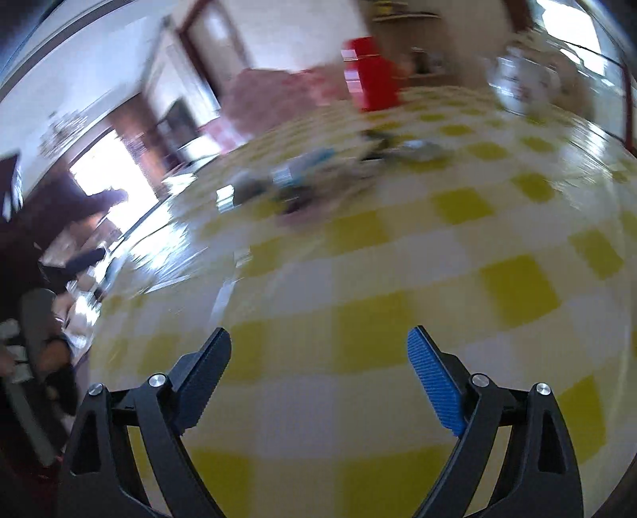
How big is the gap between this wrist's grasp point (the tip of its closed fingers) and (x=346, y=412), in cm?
5.6

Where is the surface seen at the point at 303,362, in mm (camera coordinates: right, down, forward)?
(-12, 70, 165)

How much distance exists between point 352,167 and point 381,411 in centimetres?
27.9

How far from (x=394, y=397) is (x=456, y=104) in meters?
0.69

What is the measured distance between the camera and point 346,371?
0.492ft

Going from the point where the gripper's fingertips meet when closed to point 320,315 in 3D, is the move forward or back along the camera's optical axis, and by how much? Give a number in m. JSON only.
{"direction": "forward", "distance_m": 0.061}

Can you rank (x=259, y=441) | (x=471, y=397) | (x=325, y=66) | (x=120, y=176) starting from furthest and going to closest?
1. (x=120, y=176)
2. (x=325, y=66)
3. (x=259, y=441)
4. (x=471, y=397)

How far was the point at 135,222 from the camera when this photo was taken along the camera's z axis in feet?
12.83

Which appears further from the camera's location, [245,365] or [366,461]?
[245,365]

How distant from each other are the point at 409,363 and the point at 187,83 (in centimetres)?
334.5

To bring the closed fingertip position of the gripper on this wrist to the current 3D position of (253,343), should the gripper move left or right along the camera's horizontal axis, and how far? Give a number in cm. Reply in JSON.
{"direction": "left", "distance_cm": 5.7}

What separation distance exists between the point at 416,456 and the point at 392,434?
21 mm

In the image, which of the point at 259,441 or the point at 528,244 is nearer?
the point at 259,441

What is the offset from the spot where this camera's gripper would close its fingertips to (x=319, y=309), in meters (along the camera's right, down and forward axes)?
(-0.002, -0.001, 0.064)

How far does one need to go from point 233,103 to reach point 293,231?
1239 millimetres

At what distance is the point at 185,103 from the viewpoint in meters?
2.38

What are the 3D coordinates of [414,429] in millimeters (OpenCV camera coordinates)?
(53, 93, 108)

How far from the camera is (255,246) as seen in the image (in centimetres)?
29.3

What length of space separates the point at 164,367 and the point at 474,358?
0.901 ft

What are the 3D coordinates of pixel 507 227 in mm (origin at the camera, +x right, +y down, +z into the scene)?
(173, -34, 177)

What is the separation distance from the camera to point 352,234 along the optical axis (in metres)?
0.24

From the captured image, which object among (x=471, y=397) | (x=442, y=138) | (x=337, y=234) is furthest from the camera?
(x=442, y=138)

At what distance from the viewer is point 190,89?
2.06 metres

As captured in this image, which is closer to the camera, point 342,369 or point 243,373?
point 342,369

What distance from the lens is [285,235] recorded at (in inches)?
11.23

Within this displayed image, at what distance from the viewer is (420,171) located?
11.41 inches

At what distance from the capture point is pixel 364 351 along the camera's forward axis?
15.6cm
